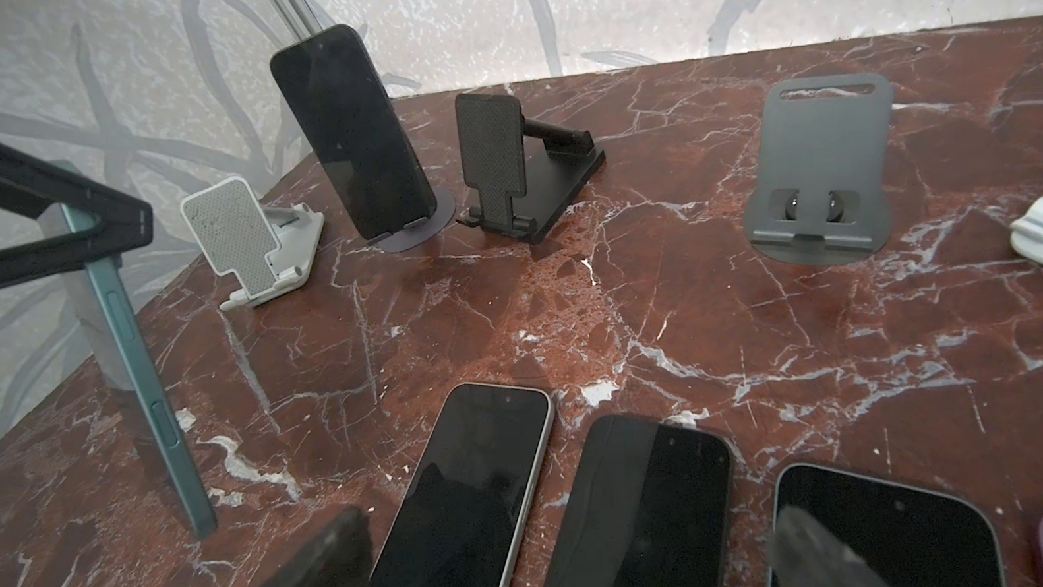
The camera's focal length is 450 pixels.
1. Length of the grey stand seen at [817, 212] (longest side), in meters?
0.099
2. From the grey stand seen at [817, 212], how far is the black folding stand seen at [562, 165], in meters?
0.220
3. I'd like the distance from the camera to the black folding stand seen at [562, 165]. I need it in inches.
15.8
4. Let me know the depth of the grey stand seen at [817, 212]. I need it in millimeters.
242
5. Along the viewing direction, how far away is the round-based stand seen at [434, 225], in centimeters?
41.4
